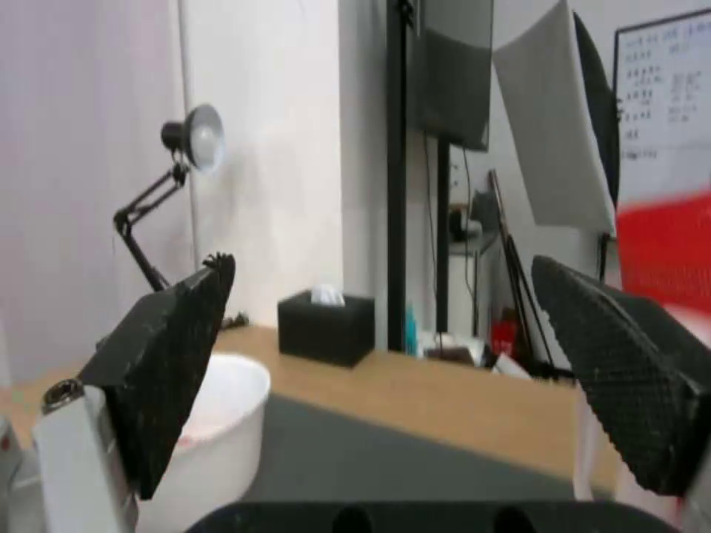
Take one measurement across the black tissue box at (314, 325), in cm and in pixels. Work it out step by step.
Physical size: about 22.2 cm
Opposite edges: (278, 321), (374, 334)
Apparent size = sqrt((374 - 278)^2 + (334 - 321)^2) = 97 px
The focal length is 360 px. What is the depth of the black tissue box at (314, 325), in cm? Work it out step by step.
Depth = focal length * physical size / apparent size = 360 * 22.2 / 97 = 82.4 cm
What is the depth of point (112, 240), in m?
1.166
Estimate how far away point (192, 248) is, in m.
1.080
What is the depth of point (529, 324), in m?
2.642
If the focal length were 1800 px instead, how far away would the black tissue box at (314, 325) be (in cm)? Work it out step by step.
Depth = focal length * physical size / apparent size = 1800 * 22.2 / 97 = 412.0 cm
